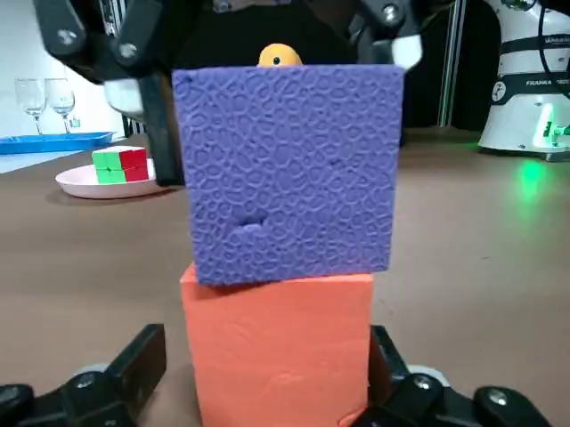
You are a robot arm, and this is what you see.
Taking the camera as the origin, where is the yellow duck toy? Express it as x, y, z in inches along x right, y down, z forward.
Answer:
[-0.9, -14.6, 30.8]
